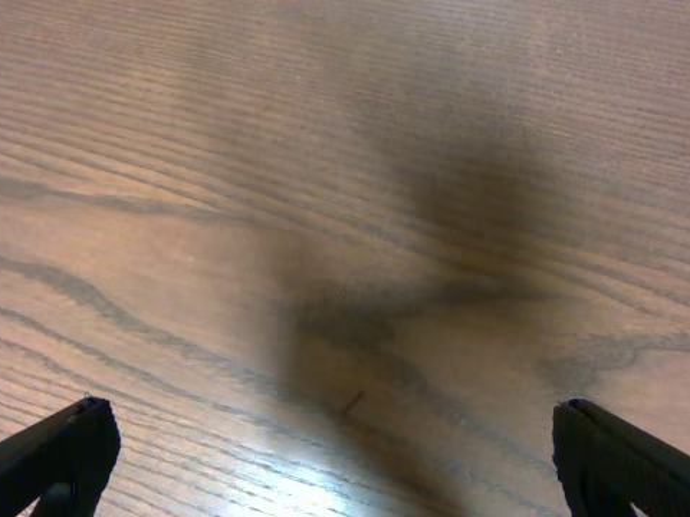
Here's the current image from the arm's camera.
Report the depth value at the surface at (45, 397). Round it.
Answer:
8 in
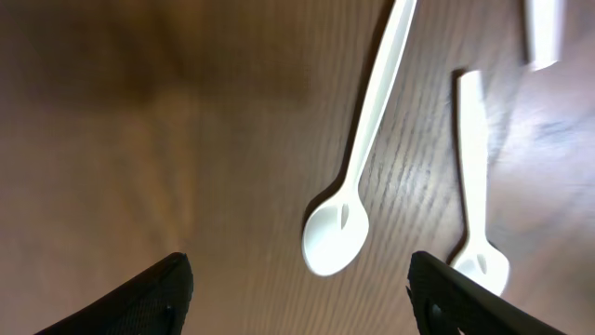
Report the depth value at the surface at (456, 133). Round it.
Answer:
6 in
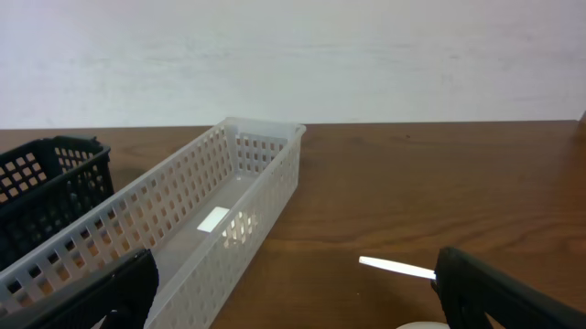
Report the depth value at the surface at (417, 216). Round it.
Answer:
14 in
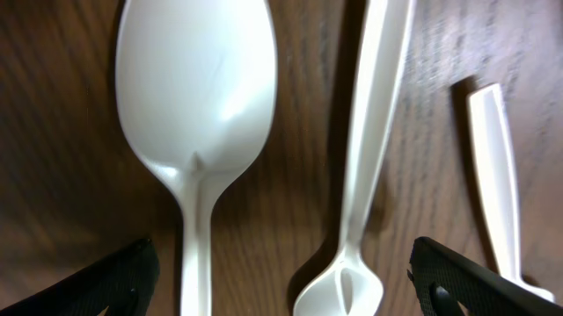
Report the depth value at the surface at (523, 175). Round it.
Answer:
4 in
